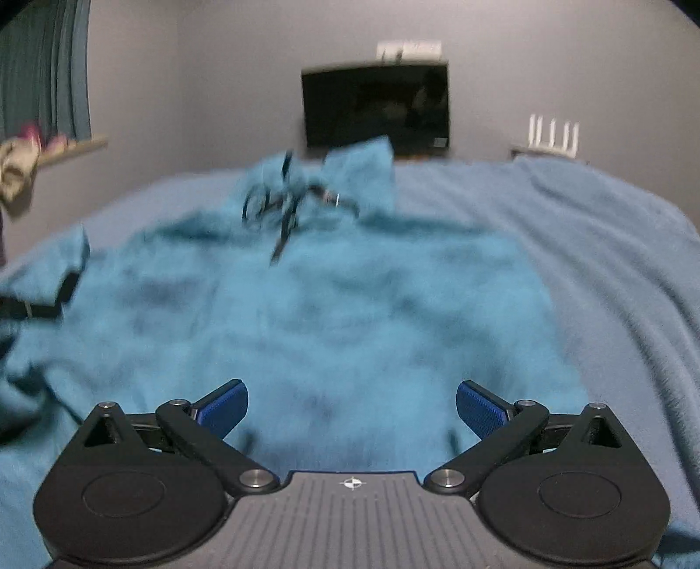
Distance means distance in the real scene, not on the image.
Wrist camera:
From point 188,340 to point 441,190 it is 55.8 centimetres.
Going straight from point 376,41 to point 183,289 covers 206.9 centimetres.
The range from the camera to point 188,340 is 25.8 centimetres.
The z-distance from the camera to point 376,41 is 154.7 centimetres.
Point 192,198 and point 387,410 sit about 74.5 centimetres from each other.
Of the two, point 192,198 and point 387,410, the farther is point 192,198.
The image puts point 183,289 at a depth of 32.8 centimetres.
